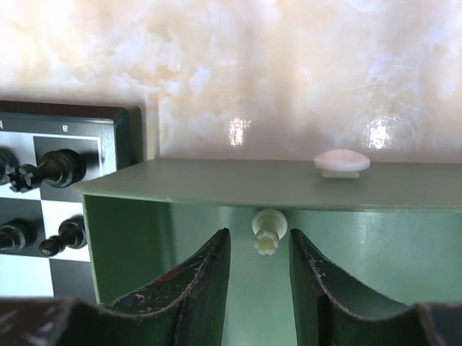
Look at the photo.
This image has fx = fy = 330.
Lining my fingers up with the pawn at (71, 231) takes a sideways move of 9.0 cm left.
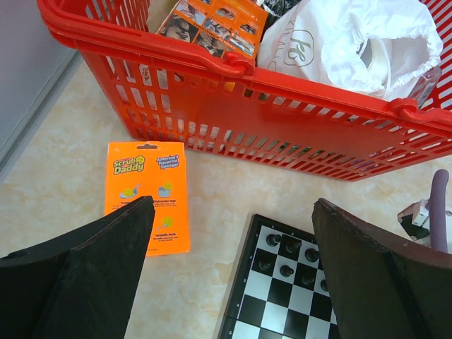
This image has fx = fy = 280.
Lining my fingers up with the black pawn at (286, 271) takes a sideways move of 7.7 cm right.
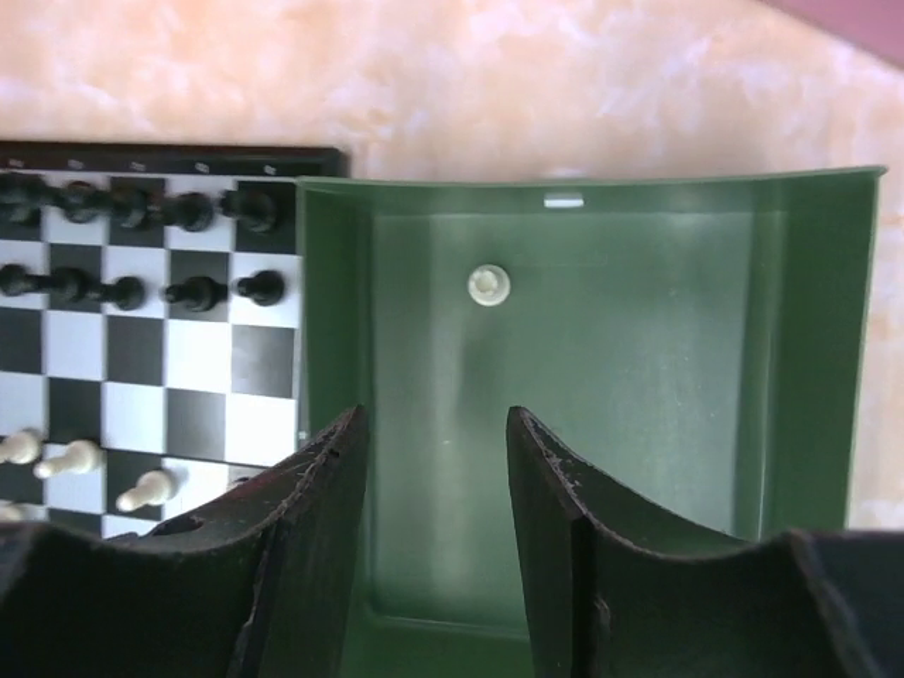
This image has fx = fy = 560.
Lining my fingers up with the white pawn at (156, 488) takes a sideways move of 13.1 cm left.
